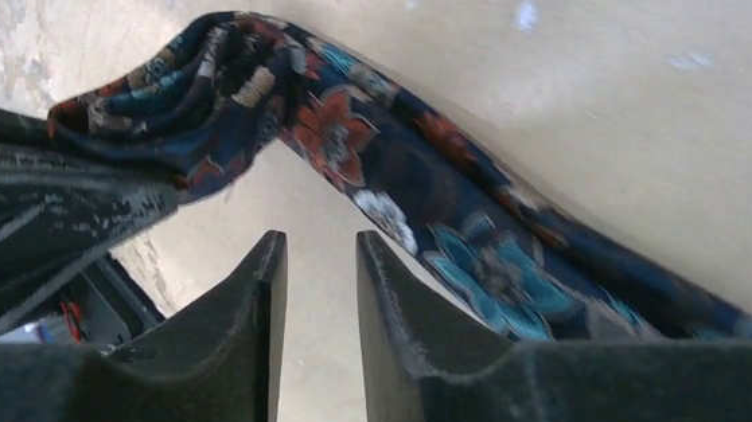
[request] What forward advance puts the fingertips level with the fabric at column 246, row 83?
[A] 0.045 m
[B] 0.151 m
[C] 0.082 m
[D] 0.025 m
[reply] A
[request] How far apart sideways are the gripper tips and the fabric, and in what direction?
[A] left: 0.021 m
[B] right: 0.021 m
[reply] A
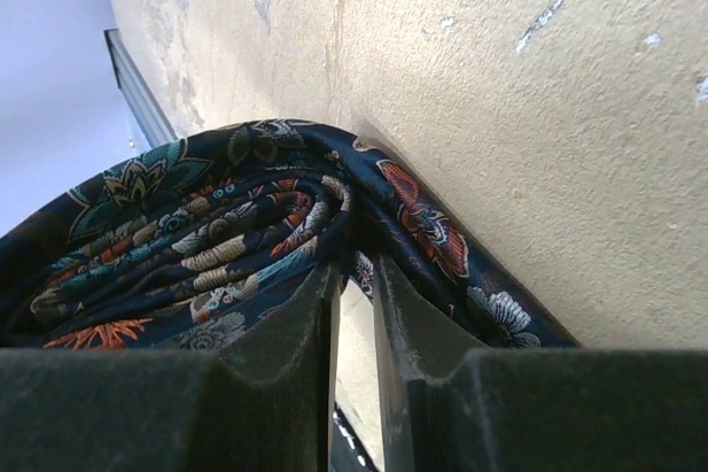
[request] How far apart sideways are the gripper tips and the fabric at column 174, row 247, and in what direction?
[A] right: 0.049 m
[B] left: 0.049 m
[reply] B
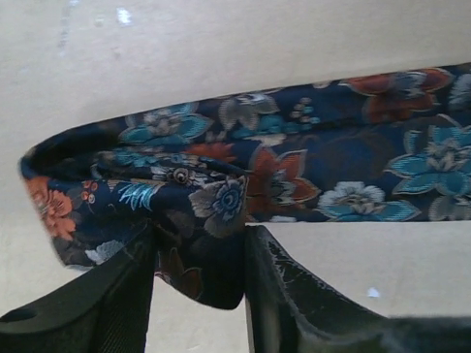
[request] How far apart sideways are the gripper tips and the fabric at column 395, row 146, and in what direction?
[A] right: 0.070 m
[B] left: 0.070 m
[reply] A
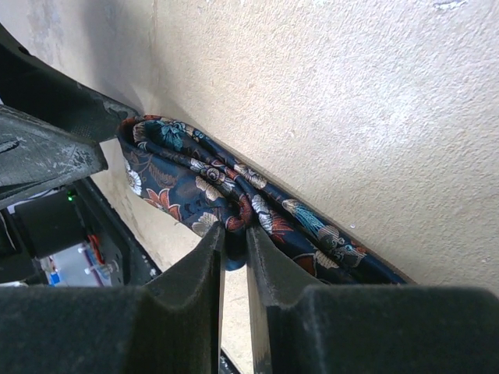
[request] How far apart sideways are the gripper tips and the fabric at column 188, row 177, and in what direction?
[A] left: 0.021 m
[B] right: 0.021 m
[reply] A
